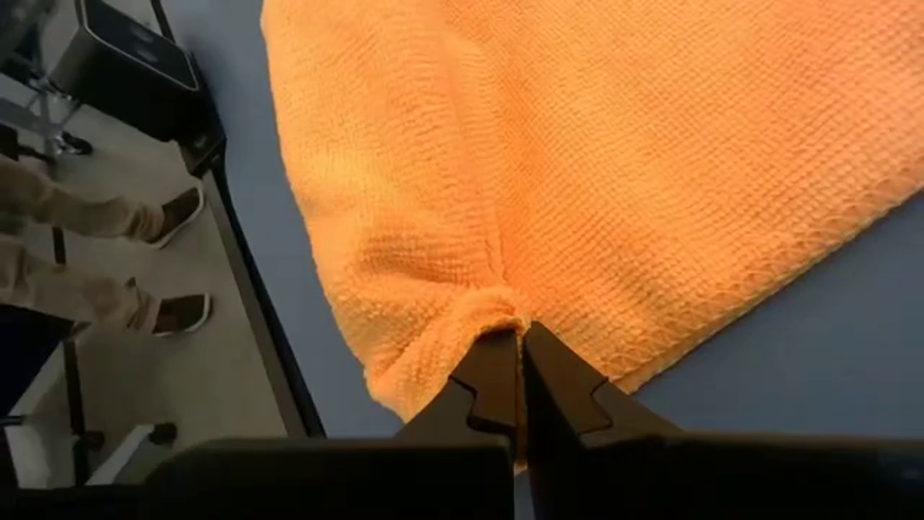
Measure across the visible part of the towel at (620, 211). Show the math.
True span ~ 13.4 cm
Edge pixels: (301, 211), (888, 211)
Span in pixels = 888 - 301 = 587 px
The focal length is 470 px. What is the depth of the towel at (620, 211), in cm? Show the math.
Depth = focal length * true span / span in pixels = 470 * 13.4 / 587 = 10.7 cm
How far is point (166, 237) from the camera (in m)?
1.65
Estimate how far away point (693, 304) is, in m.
0.10
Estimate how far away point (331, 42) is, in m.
0.14
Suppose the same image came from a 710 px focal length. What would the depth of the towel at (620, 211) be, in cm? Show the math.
Depth = focal length * true span / span in pixels = 710 * 13.4 / 587 = 16.2 cm
